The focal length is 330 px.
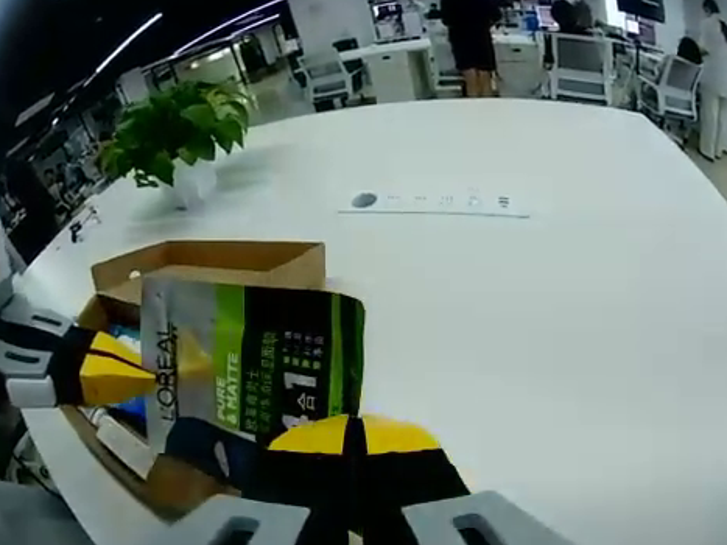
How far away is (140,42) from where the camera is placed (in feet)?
12.663

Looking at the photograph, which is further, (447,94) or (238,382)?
(447,94)

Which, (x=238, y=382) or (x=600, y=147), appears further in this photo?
(x=600, y=147)

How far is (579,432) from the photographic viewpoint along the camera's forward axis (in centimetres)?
19.5

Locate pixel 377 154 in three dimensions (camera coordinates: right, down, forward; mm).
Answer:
(29, -239, 637)

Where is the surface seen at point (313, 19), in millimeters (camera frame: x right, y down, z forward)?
(-789, -4187, 4192)

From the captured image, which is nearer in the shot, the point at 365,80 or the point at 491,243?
the point at 491,243

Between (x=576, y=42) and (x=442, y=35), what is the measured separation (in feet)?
3.939

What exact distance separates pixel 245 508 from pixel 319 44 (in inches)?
231.99

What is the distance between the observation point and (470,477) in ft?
0.649

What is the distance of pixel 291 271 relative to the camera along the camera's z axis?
294mm

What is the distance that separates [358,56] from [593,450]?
339.7cm

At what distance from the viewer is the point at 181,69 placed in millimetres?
4586

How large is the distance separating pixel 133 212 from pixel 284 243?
2.593ft

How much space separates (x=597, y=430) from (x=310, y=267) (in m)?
0.311

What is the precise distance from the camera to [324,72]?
9.418ft

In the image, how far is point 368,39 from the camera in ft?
14.489

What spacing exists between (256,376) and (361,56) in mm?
3266

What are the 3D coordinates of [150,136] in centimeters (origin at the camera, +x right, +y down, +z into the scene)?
(-43.2, -27.9, 52.3)

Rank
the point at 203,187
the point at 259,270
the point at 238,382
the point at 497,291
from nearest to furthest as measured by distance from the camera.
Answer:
the point at 238,382
the point at 497,291
the point at 259,270
the point at 203,187

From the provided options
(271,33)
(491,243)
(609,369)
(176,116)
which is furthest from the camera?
(271,33)

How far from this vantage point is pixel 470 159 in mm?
541

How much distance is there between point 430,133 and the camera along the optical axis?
2.196 feet
